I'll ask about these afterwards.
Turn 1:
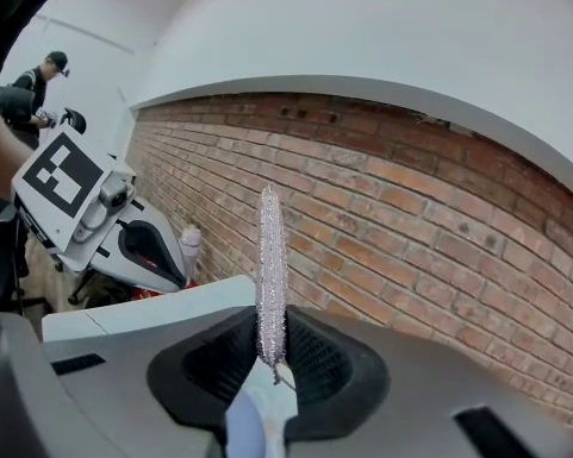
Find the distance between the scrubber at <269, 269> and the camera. 4.5 inches
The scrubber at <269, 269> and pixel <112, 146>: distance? 107.9 inches
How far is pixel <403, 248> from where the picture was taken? 16.8 inches
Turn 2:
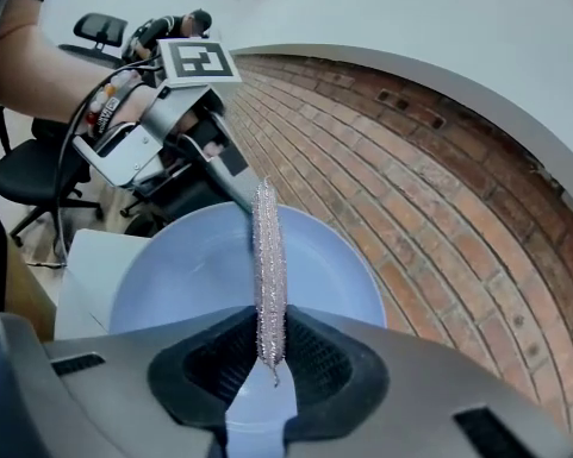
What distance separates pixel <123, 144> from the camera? 3.8 inches
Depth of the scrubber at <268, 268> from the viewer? 4.4 inches
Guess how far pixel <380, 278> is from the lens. 16.3 inches
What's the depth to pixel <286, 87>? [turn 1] 19.6 inches
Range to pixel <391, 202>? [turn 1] 17.3 inches
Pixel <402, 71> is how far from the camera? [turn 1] 11.1 inches
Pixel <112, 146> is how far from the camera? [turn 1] 60.0 inches
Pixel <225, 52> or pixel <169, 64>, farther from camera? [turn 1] Pixel <169, 64>
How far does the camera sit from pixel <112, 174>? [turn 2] 3.8 inches
